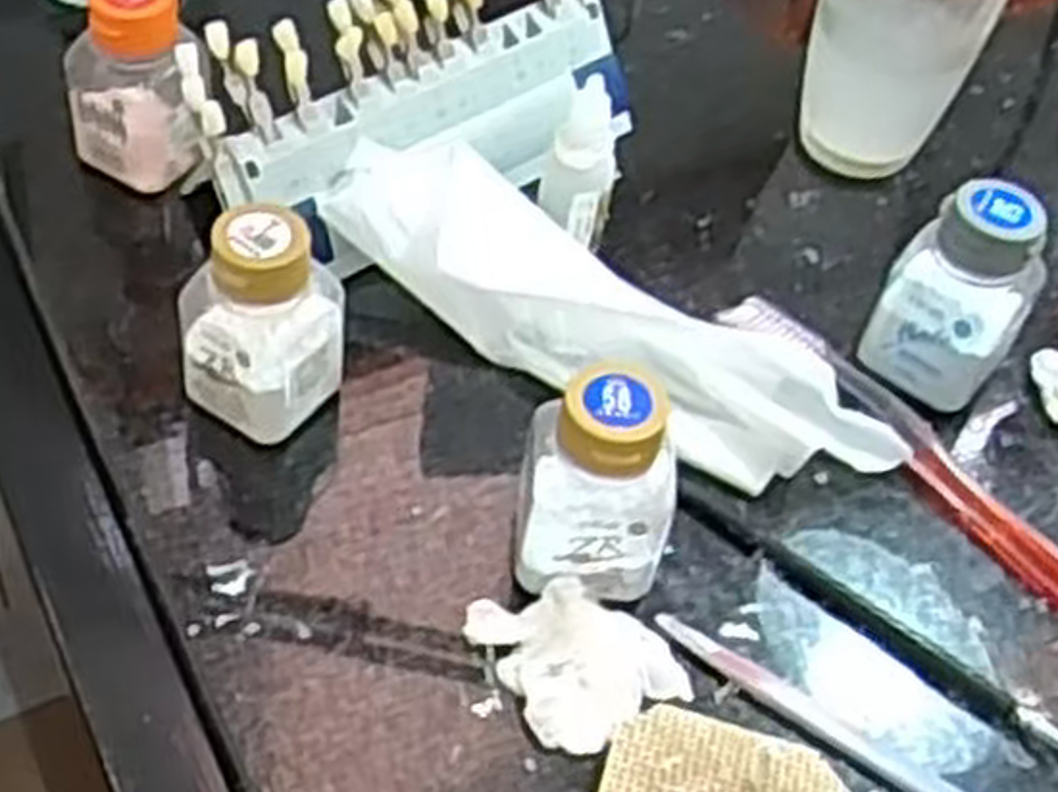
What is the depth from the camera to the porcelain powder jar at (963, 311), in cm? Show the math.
Edges: (1029, 191), (895, 391)
Physical span across the view ≈ 7.9 cm
Apparent span = √((1029 - 895)² + (391 - 191)²) = 241 px
Focal length ≈ 1480 px
Distance = focal length · physical span / apparent span = 1480 · 7.9 / 241 = 48.5 cm
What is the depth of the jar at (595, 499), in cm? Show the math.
Edges: (621, 365), (593, 599)
Physical span across the view ≈ 6.8 cm
Apparent span = √((621 - 593)² + (599 - 365)²) = 236 px
Distance = focal length · physical span / apparent span = 1480 · 6.8 / 236 = 42.6 cm
